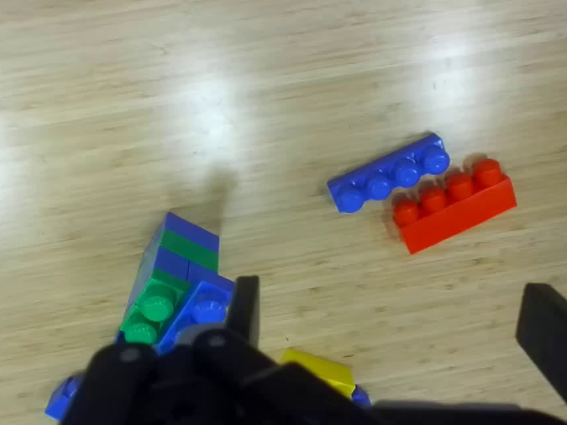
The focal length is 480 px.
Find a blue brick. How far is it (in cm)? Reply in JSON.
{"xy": [389, 175], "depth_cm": 49.9}
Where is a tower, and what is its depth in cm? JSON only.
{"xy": [192, 249], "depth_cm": 47.7}
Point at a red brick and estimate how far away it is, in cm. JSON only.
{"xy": [456, 213], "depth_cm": 52.5}
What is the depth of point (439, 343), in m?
0.655
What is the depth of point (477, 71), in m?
0.483
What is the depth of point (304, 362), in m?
0.624
